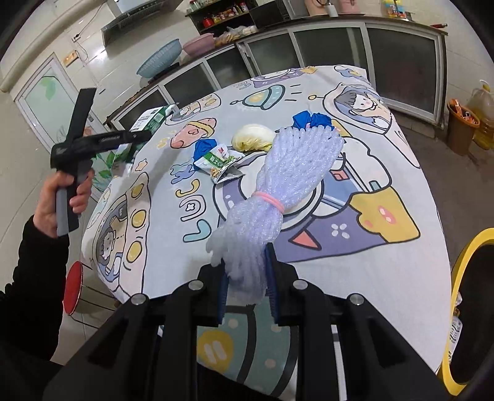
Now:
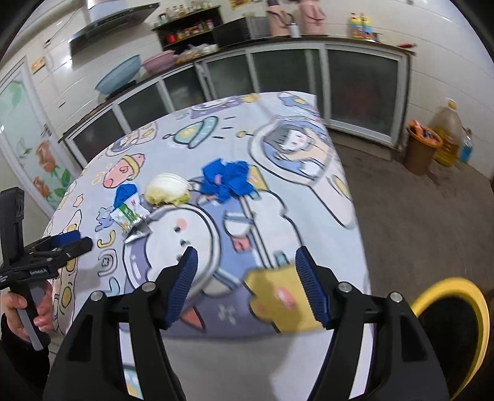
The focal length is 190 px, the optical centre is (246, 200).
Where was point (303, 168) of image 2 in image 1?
[375, 122]
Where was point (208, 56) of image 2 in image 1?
[249, 36]
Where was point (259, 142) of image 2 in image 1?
[332, 102]
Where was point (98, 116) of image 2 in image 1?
[144, 97]
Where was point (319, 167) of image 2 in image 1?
[386, 123]
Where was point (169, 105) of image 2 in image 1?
[215, 85]
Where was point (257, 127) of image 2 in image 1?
[326, 92]
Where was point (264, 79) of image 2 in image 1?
[308, 57]
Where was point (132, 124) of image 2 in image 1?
[180, 104]
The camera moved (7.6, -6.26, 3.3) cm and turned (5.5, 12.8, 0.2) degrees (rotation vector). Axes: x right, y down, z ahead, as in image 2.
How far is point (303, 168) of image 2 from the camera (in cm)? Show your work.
Same point in image 1: (375, 122)
Lens distortion: too large to triangulate
Estimated depth ≈ 28.5 cm
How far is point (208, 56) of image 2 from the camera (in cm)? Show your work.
Same point in image 1: (249, 36)
Lens distortion: too large to triangulate
Estimated depth ≈ 132.3 cm
